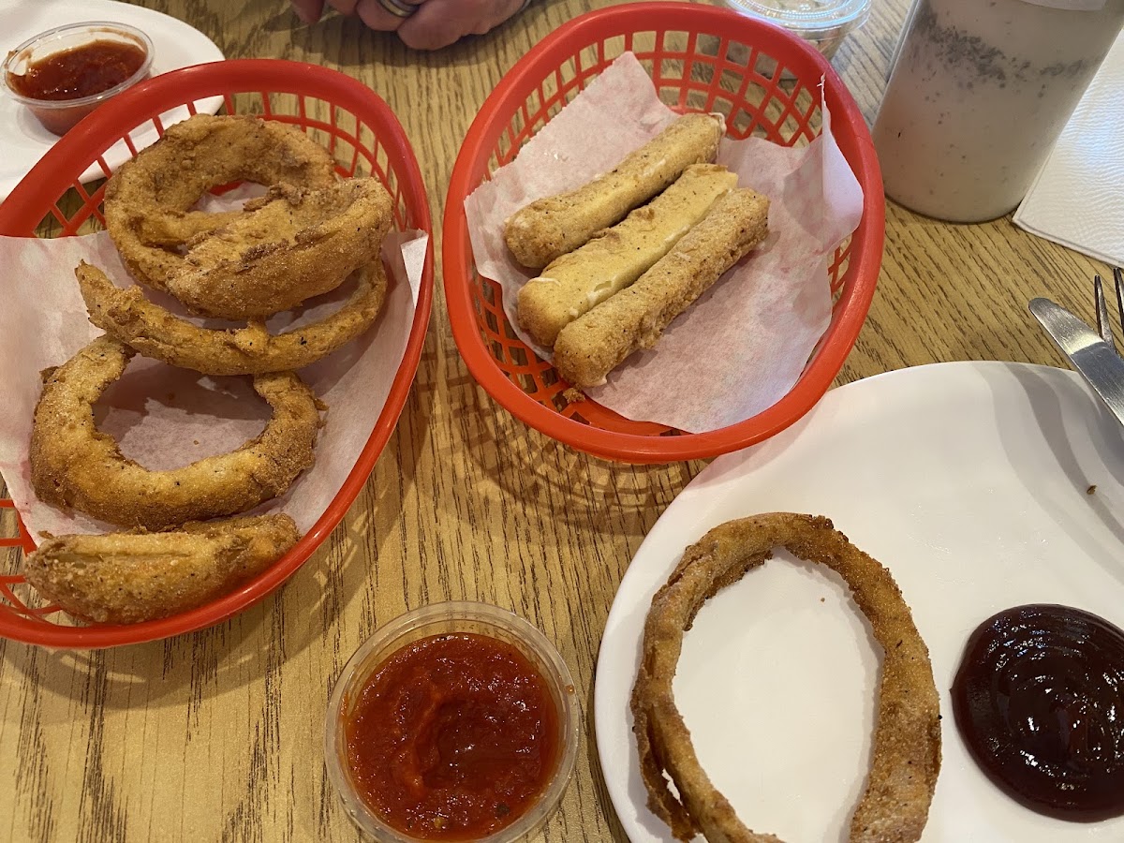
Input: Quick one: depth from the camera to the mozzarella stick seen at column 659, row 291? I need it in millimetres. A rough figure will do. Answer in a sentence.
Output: The distance between the camera and the mozzarella stick seen at column 659, row 291 comes out to 382 mm.
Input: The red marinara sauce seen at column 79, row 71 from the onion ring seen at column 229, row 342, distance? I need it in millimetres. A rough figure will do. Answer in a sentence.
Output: The red marinara sauce seen at column 79, row 71 and the onion ring seen at column 229, row 342 are 212 mm apart.
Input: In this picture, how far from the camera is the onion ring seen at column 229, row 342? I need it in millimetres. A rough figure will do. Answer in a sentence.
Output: From the viewpoint of this photo, the onion ring seen at column 229, row 342 is 346 mm away.
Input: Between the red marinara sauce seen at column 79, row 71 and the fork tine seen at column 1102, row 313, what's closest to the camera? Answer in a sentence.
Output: Measured from the camera, the closer of the red marinara sauce seen at column 79, row 71 and the fork tine seen at column 1102, row 313 is the fork tine.
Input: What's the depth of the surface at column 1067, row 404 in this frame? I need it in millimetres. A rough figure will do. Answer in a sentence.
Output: The distance between the lens and the surface at column 1067, row 404 is 364 mm.
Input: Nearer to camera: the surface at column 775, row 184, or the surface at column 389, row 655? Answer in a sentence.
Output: Between the surface at column 775, row 184 and the surface at column 389, row 655, the one closer to the camera is the surface at column 389, row 655.
